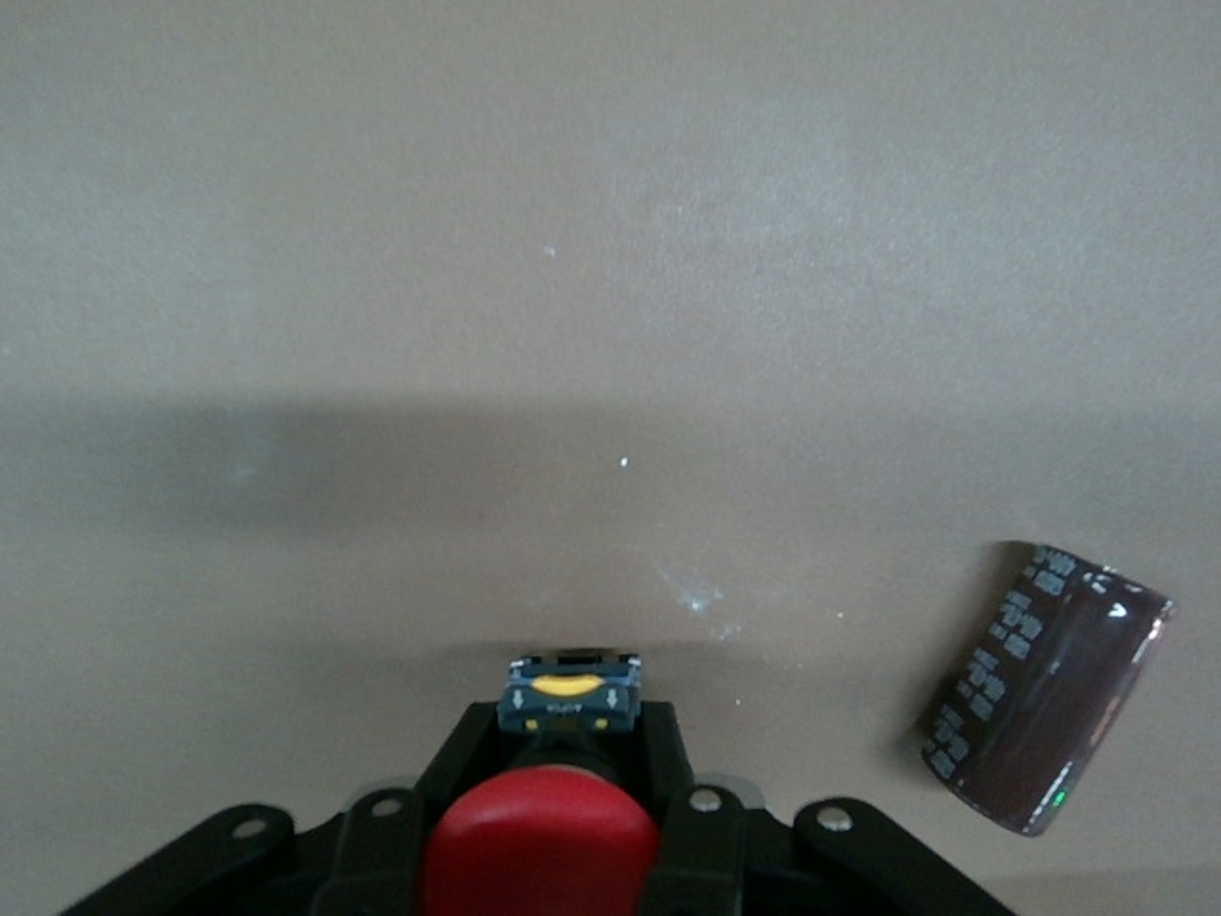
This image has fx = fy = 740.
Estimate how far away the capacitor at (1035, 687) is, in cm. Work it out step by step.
True span: about 6.2 cm
Opposite edges: (966, 802), (1109, 568)
Span in the image = sqrt((1109 - 966)^2 + (802 - 568)^2) = 274 px
Depth = focal length * true span / span in the image = 740 * 6.2 / 274 = 16.7 cm
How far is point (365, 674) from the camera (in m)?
0.18
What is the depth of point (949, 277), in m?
0.17
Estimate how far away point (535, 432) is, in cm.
17.2
